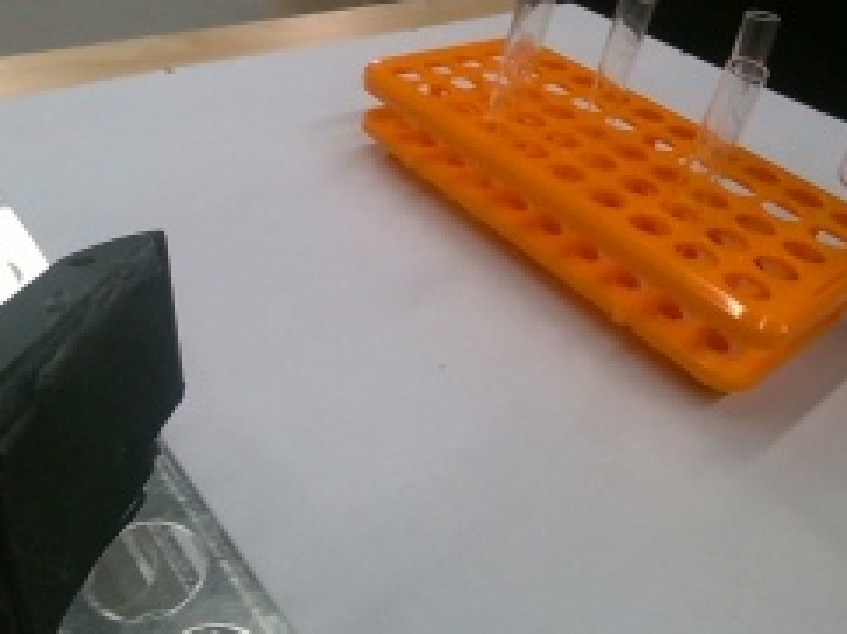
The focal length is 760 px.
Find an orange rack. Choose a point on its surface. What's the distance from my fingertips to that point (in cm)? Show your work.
Where the fingertips would meet: pixel (511, 265), depth ~ 11.2 cm
Orange rack: pixel (726, 260), depth ~ 28.9 cm
Forward = object depth - fingertip depth = 28.9 - 11.2 = 17.7 cm
Right of the fingertips ~ 9.8 cm
Down from the fingertips ~ 0.1 cm
Total distance = sqrt(forward**2 + right**2 + down**2) = sqrt(17.7**2 + 9.8**2 + 0.1**2) = 20.2 cm
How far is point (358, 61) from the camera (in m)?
0.52
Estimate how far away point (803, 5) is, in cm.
114.2
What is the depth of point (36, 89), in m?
0.46
